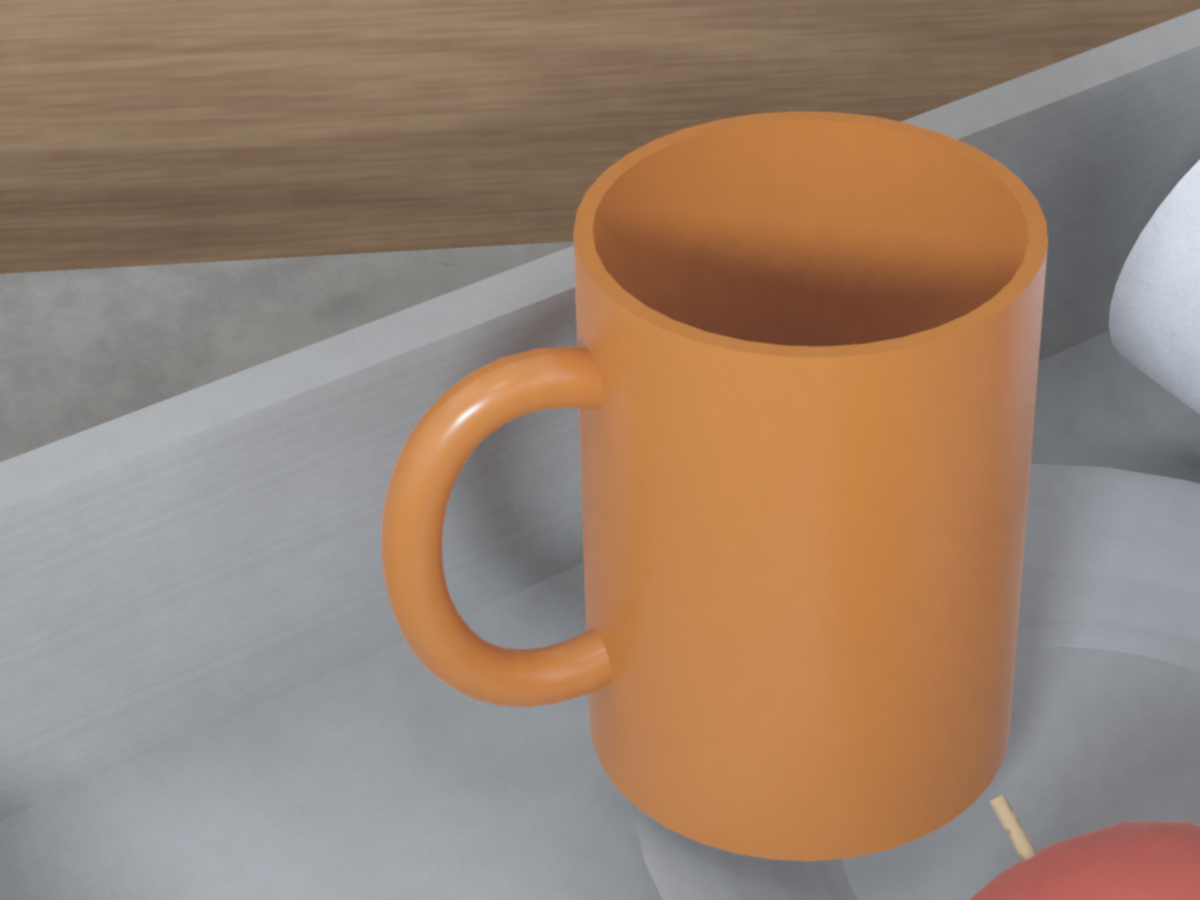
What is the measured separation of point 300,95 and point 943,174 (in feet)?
1.375

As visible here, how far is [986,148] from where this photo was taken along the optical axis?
1.947ft

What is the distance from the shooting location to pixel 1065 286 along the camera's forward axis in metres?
0.639

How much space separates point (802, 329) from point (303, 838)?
12.8 centimetres

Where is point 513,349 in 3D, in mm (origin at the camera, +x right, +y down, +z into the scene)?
(-16, -18, 541)

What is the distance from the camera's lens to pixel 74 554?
502 millimetres

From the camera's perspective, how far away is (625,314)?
0.453 meters

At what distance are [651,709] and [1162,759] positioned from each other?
0.114 m

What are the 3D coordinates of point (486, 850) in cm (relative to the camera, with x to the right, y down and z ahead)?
(-2.0, 7.2, 53.1)

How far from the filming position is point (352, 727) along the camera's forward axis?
552 mm

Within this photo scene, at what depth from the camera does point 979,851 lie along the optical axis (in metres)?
0.532

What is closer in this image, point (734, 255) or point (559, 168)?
point (734, 255)

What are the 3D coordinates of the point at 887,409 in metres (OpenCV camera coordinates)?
(0.044, -0.006, 0.447)

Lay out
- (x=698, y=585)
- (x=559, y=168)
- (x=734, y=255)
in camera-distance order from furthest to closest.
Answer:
(x=559, y=168), (x=734, y=255), (x=698, y=585)

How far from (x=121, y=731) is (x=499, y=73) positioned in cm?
39.4

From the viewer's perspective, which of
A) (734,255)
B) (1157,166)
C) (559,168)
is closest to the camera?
(734,255)

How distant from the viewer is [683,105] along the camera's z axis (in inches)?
35.74

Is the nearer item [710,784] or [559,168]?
[710,784]

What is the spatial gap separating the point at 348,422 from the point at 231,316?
0.133 metres

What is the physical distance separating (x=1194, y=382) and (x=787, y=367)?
16.6 cm

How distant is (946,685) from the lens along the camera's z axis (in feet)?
1.596

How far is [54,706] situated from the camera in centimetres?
52.1
